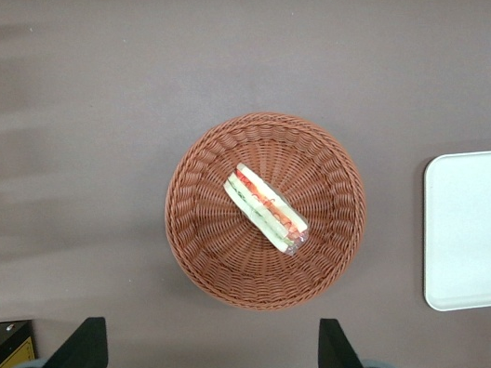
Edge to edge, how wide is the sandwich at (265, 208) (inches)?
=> Roughly 2.1 in.
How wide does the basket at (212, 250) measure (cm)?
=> 29.1 cm
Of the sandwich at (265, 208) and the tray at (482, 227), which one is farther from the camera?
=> The tray is the more distant one.
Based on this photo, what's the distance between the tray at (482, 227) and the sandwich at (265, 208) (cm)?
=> Approximately 38.9 cm.
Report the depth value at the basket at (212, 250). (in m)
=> It's 0.573 m away.
